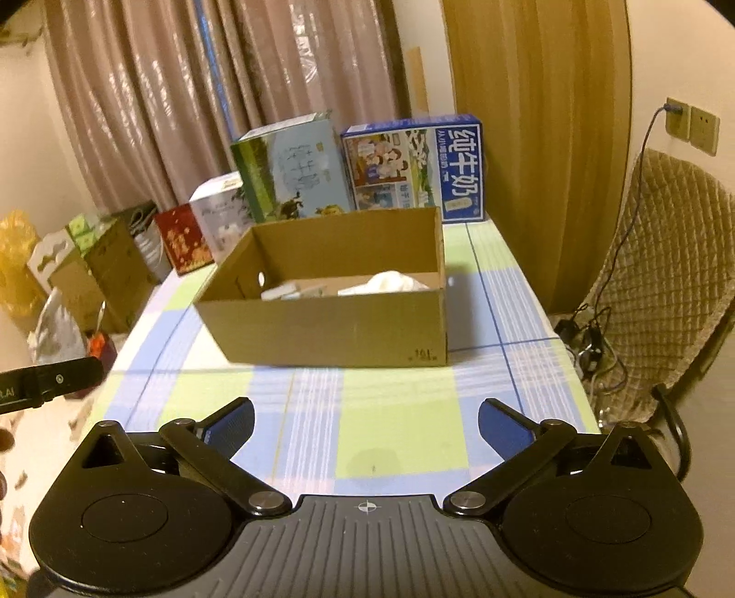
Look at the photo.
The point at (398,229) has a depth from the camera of 54.7 cm.
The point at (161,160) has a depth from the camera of 138.2 cm.
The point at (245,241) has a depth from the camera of 56.1 cm.
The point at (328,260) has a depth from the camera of 61.1 cm.
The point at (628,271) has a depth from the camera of 69.0 cm.
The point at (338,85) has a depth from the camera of 125.4 cm.
